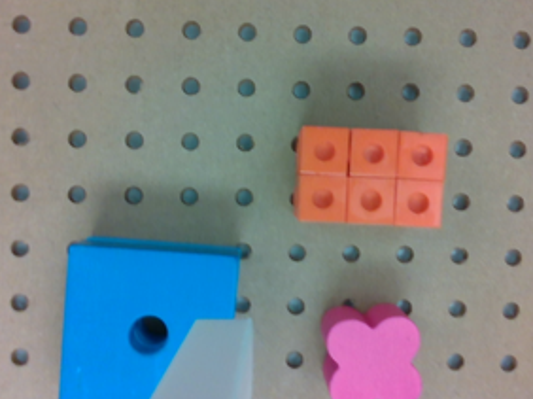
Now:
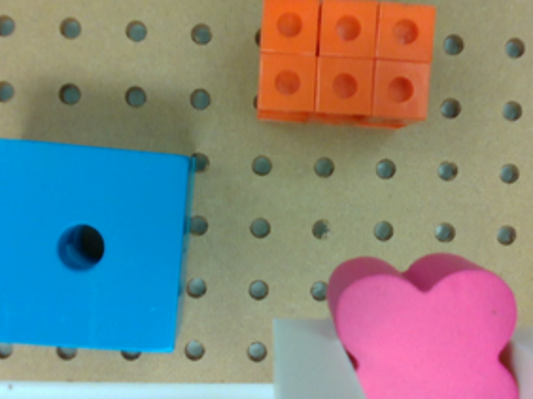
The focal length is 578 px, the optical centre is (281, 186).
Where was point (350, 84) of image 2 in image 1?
[376, 198]
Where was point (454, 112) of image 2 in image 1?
[464, 205]
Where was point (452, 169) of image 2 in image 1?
[463, 253]
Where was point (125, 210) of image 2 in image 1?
[186, 304]
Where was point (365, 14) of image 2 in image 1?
[388, 141]
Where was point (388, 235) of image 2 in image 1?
[407, 311]
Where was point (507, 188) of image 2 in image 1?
[511, 270]
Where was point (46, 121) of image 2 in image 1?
[113, 219]
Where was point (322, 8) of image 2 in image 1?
[351, 137]
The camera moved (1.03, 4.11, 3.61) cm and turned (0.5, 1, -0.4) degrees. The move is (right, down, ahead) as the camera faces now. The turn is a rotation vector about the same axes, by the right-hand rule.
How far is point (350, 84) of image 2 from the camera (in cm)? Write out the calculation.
Match in image 1: (376, 198)
Lens distortion: small
With the camera's turn undone = (376, 198) rotated by (-0.5, -1, 0.4) degrees = (366, 204)
Parallax in y = 204 - 84 = 120 px
Pixels from centre = 204 - 186 = 18 px
Depth = (focal length × move down - pixels from centre × move ahead) / parallax = (578 × 4.11 - 18 × 3.61) / 120 = (2375.58 - 64.98) / 120 = 2310.6 / 120 = 19.3 cm
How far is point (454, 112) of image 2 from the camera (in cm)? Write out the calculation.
Match in image 1: (464, 205)
Lens distortion: small
With the camera's turn undone = (464, 205) rotated by (-0.5, -1, 0.4) degrees = (453, 211)
Parallax in y = 211 - 112 = 99 px
Pixels from centre = 211 - 186 = 25 px
Depth = (focal length × move down - pixels from centre × move ahead) / parallax = (578 × 4.11 - 25 × 3.61) / 99 = (2375.58 - 90.25) / 99 = 2285.33 / 99 = 23.1 cm
